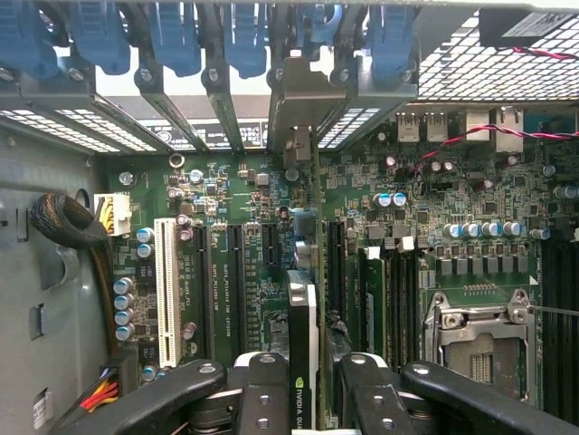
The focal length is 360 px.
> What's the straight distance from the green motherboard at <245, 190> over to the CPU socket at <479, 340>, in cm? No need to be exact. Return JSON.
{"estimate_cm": 18}
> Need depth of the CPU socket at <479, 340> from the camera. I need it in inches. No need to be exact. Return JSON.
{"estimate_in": 9}
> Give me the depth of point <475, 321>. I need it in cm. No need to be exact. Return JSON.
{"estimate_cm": 23}
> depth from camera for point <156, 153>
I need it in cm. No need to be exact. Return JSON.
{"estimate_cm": 21}
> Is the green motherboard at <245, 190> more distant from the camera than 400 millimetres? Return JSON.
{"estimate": false}
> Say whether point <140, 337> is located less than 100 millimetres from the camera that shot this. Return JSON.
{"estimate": false}
